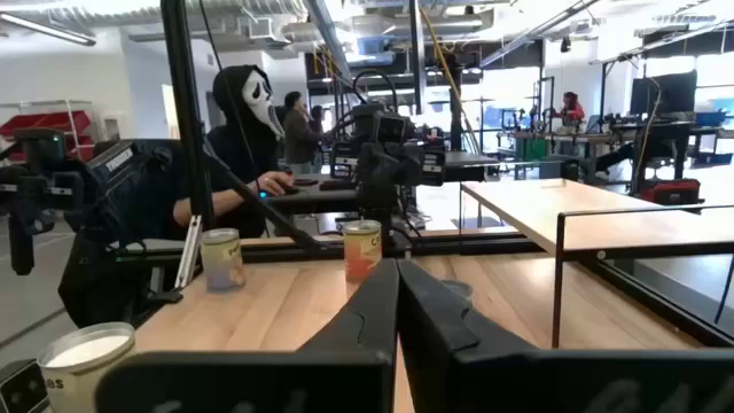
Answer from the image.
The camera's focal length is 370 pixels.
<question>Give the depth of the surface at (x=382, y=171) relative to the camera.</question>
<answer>about 55.4 centimeters</answer>
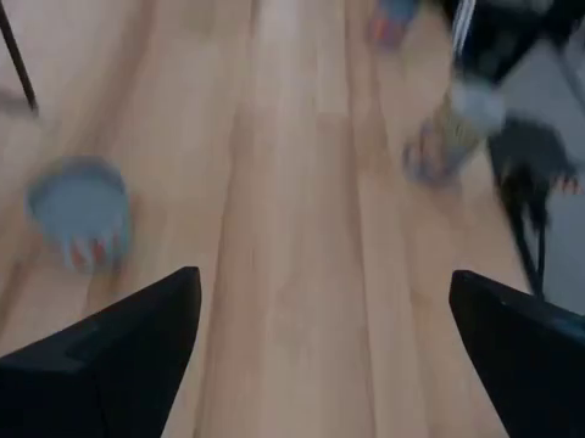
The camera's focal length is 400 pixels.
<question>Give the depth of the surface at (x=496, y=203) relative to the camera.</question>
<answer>about 48.4 centimeters</answer>
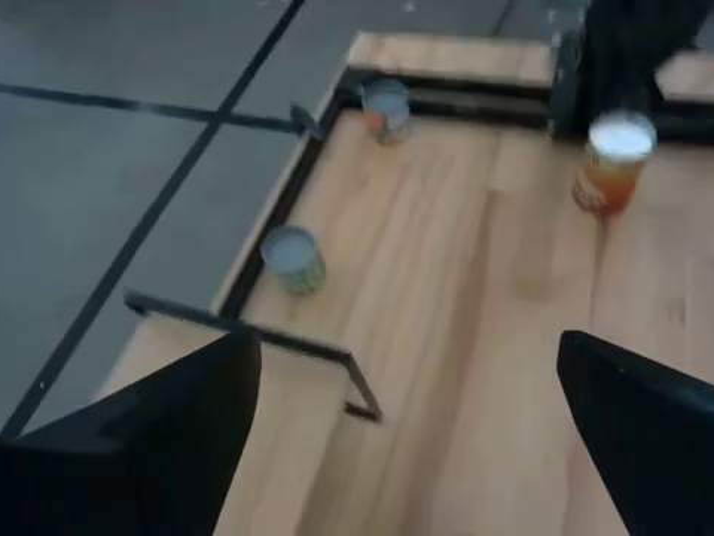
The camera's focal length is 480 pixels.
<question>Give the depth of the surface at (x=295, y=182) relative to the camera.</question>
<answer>about 66.8 centimeters</answer>
